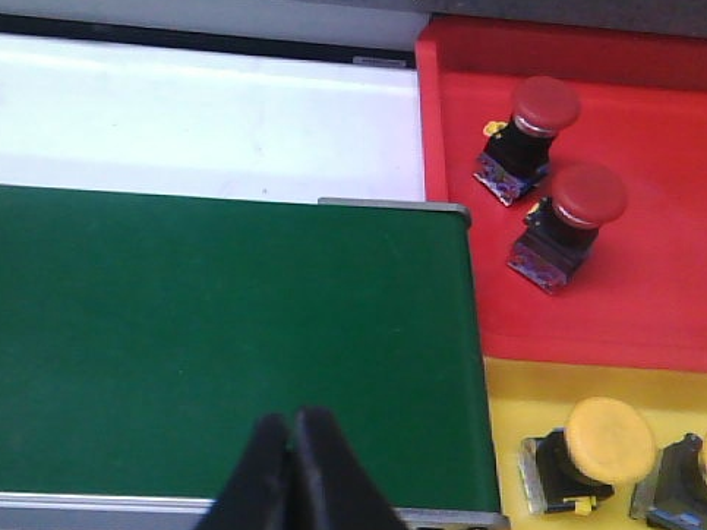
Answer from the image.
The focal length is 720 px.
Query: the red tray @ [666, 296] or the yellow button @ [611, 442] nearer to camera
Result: yellow button
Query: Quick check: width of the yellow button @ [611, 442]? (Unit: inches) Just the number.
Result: 1.4
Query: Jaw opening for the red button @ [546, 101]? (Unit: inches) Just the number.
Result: 1.4
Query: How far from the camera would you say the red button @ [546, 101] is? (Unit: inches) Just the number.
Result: 15.6
